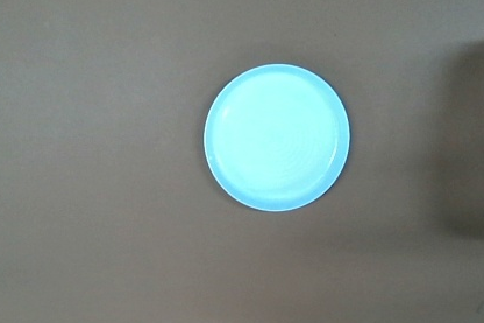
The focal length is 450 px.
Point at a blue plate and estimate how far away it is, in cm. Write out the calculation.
Position in the image: (277, 134)
Opposite edges: (225, 189), (329, 85)
Span in pixels = sqrt((329 - 225)**2 + (189 - 85)**2) = 147 px
Actual span ~ 18.5 cm
Distance from the camera = focal length * actual span / span in pixels = 450 * 18.5 / 147 = 56.6 cm
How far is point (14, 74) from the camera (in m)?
0.590
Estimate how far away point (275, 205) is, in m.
0.600
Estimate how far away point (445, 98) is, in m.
0.572
